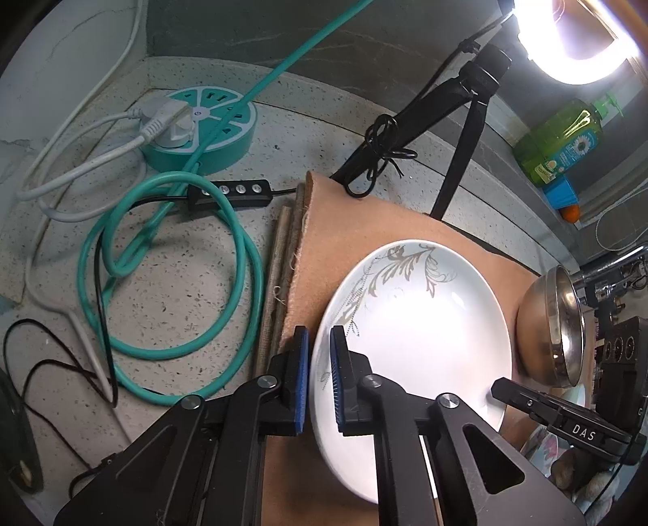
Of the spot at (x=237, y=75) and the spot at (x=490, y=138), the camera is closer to the spot at (x=237, y=75).
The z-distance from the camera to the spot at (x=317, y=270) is 15.0 centimeters.
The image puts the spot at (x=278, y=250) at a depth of 16.7 centimeters.
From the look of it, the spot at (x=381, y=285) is 15.9 centimeters from the camera.
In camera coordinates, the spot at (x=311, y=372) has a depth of 10.6 centimeters.
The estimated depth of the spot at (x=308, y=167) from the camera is 23.5 centimeters.
